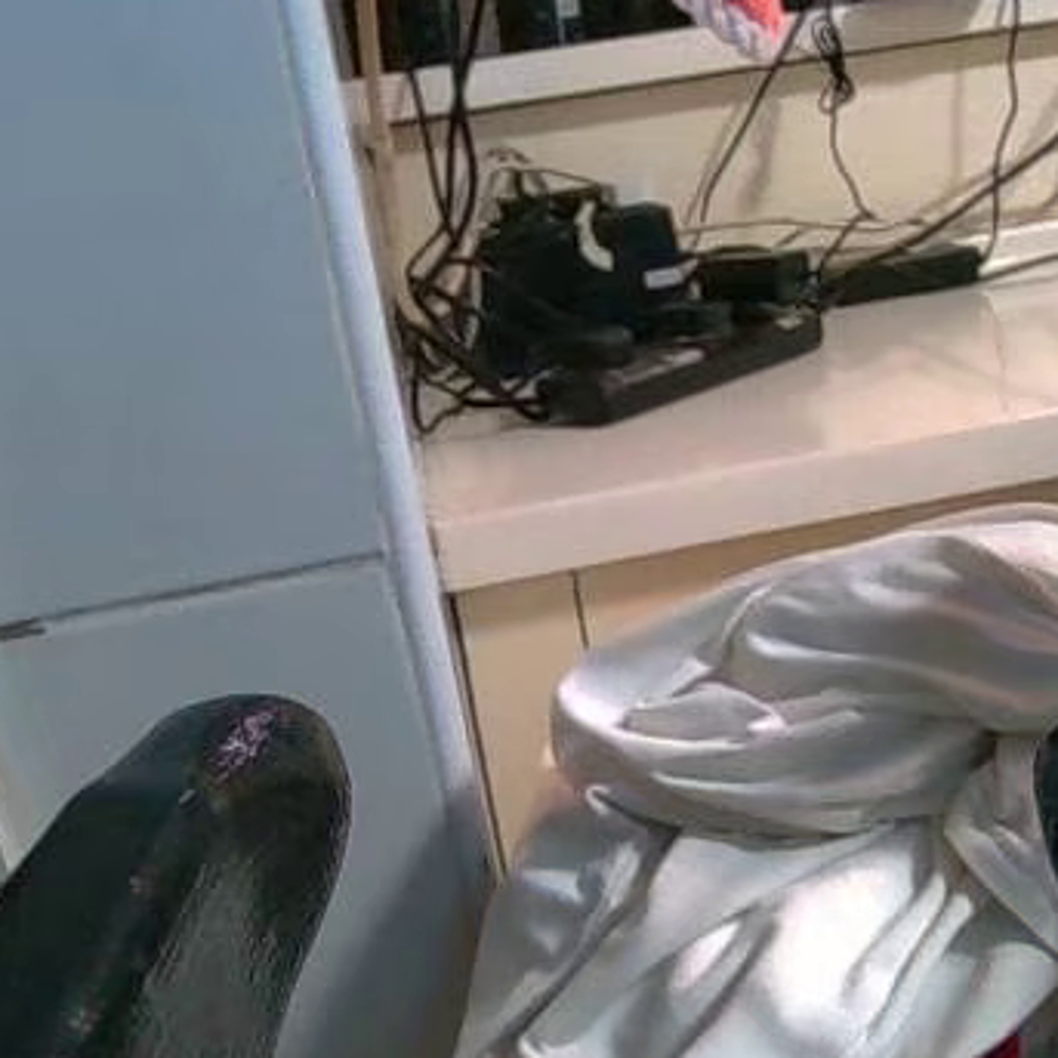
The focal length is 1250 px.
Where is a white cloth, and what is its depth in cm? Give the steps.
Position in the image: (781, 905)
Endpoints: (538, 824), (1051, 991)
Apparent span = √((1051 - 538)² + (991 - 824)²) = 539 px
Actual span ≈ 13.8 cm
Depth = focal length · actual span / apparent span = 1250 · 13.8 / 539 = 32.0 cm
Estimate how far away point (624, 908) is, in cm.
31.6
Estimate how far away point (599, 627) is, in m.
0.631
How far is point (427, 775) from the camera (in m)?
0.390
